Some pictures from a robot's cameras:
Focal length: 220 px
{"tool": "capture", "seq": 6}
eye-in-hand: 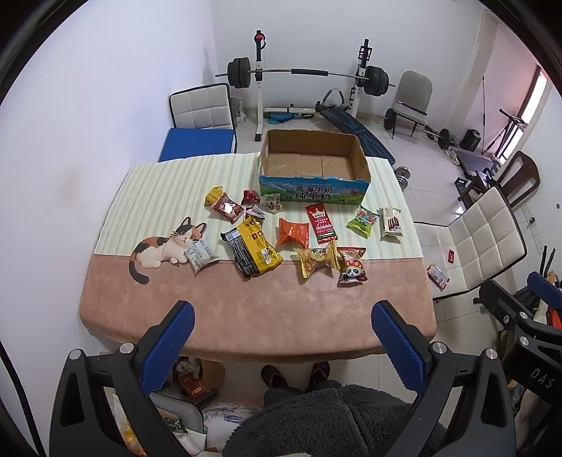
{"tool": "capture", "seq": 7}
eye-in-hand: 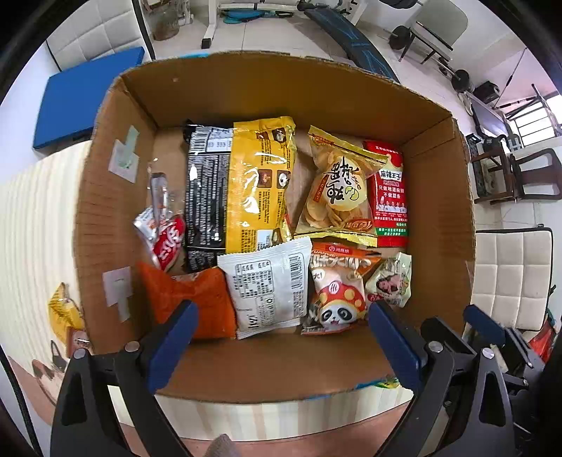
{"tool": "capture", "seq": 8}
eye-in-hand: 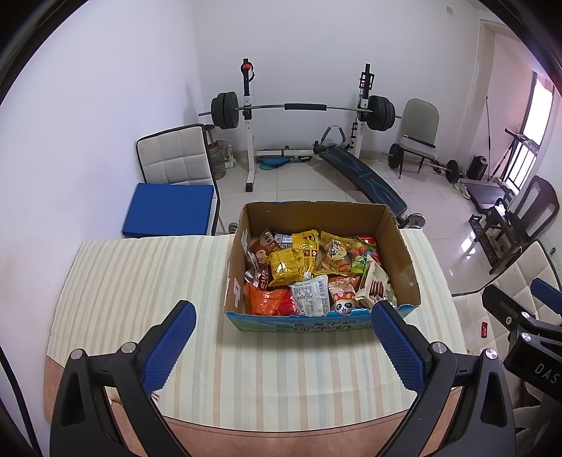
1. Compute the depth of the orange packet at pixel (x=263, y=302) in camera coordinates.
37.9 centimetres
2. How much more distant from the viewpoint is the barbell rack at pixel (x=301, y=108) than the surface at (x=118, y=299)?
103.7 centimetres
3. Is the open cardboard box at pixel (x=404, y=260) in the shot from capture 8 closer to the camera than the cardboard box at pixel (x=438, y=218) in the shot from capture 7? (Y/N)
N
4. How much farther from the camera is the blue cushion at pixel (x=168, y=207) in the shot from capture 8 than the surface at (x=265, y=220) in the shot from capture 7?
71.2 centimetres
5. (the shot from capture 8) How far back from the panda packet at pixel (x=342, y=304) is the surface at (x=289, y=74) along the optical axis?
106.6 centimetres
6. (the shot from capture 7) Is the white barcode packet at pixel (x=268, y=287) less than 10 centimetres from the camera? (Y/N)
N
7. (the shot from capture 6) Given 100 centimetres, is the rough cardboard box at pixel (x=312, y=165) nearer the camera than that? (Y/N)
Y
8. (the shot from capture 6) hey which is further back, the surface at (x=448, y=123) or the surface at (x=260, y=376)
the surface at (x=448, y=123)
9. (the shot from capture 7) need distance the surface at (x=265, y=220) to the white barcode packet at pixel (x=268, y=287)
5.9 centimetres
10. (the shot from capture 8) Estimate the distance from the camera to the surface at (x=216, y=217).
105.8 centimetres
